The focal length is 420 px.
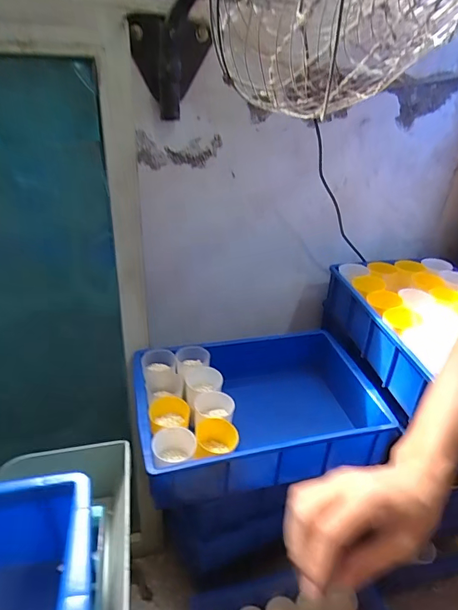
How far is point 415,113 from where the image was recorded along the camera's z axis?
2.759ft

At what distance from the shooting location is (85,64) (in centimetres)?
60.8

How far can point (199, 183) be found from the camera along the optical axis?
810 mm

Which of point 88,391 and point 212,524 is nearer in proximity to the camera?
point 212,524

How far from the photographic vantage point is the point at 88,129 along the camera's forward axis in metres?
0.66

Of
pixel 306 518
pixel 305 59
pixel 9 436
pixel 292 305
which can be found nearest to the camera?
pixel 306 518

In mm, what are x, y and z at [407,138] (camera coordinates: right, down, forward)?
(366, -341, 863)

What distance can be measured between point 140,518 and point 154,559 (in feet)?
0.34

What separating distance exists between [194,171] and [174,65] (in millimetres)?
180

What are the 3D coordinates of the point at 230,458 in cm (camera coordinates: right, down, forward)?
(0.2, 21.9, 60.1)

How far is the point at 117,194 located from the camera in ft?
2.47

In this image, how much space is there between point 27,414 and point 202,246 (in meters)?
0.51

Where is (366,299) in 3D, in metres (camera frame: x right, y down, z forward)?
(0.254, -0.010, 0.777)

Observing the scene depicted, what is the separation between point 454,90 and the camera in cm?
83.4

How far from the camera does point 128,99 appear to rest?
2.095ft

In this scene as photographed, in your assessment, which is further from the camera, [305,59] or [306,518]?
[305,59]

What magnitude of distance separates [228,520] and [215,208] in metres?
0.59

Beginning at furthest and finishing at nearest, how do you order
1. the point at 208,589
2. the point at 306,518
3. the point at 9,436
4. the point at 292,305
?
the point at 292,305, the point at 9,436, the point at 208,589, the point at 306,518

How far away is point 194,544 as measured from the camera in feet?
2.36

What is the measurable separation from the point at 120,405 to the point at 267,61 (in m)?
0.75

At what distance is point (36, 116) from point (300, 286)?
639 mm

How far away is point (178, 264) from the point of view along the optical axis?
929mm

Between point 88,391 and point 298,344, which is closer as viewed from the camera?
point 298,344
